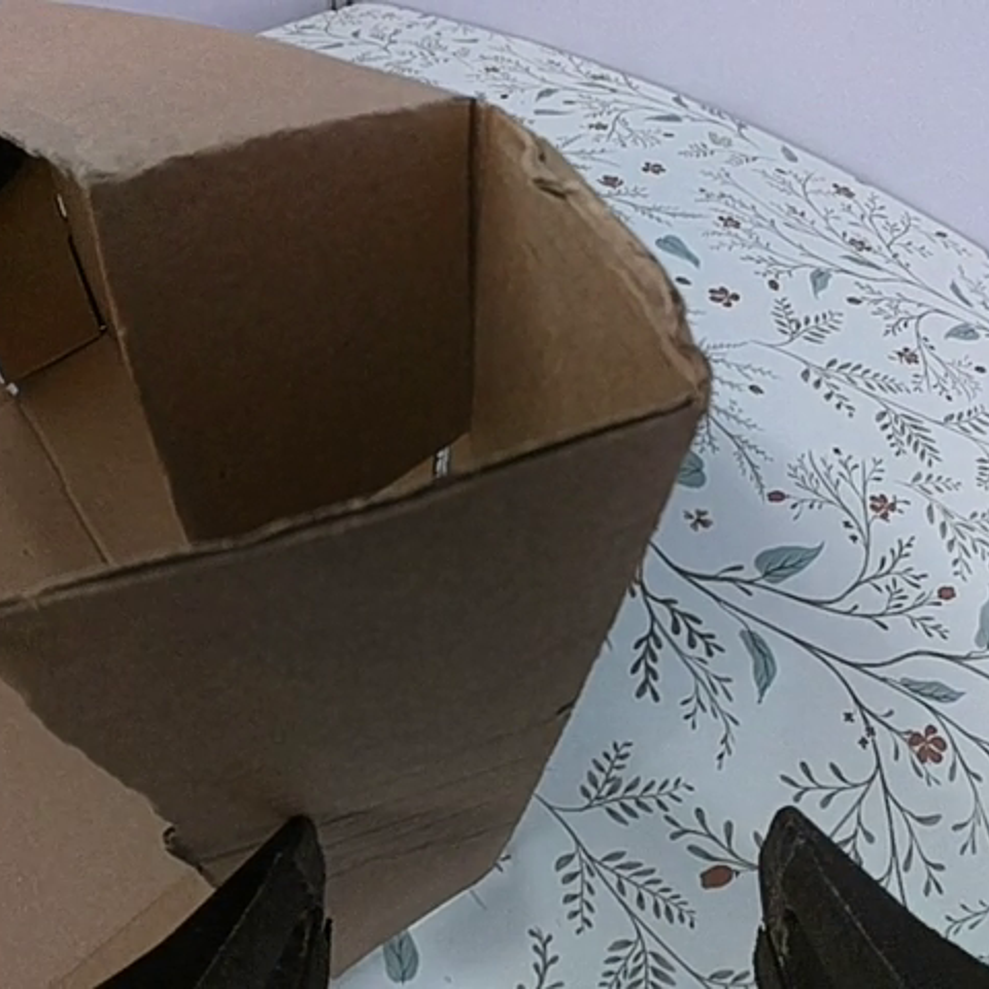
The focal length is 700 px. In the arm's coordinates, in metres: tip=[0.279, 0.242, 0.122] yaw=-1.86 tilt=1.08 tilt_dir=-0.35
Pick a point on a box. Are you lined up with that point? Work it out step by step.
Box: at (462, 427)
Where the gripper would land if lowered straight down: (500, 900)
Gap right in the picture ≈ -0.014 m
Gap up in the picture ≈ 0.070 m
Picture right, in the arm's axes = (cos(yaw), sin(yaw)) = (cos(-1.86), sin(-1.86)) = (-0.285, -0.958)
Picture up, in the arm's axes = (-sin(yaw), cos(yaw)) = (0.958, -0.285)
Move = gap right * picture right + gap up * picture up = -0.014 * (-0.285, -0.958) + 0.070 * (0.958, -0.285) = (0.071, -0.007) m
Goal = tip + move = (0.279, 0.242) + (0.071, -0.007) = (0.350, 0.235) m
Distance to move = sqrt(0.071^2 + (-0.007)^2) = 0.071 m
Lined up (within 0.02 m)? 0.071 >= 0.02, so no
